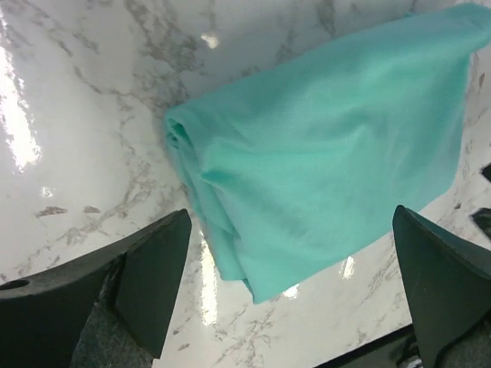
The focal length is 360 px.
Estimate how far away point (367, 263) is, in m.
0.396
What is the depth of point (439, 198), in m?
0.398
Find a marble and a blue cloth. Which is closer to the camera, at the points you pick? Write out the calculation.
Marble: at (112, 37), depth ≈ 17.6 cm
Blue cloth: at (298, 158), depth ≈ 21.2 cm
Compare the depths: 17.6 < 21.2
Closer to the camera: marble
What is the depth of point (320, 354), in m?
0.456
